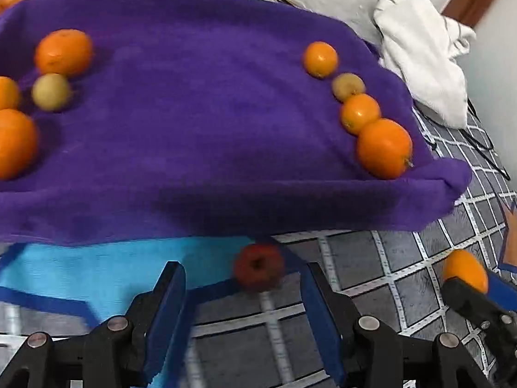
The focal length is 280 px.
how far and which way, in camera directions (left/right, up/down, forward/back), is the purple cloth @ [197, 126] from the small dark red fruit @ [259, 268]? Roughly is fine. Left by 35 mm / up by 74 mm / forward by 43 mm.
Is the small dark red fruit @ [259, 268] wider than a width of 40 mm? Nope.
